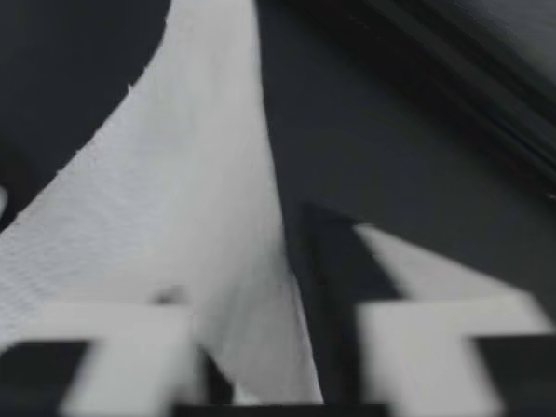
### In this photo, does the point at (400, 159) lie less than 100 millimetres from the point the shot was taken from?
No

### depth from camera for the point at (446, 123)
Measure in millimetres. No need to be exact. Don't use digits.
Two hundred thirty-six millimetres

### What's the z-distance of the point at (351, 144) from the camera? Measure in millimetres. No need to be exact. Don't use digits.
Two hundred twenty-six millimetres

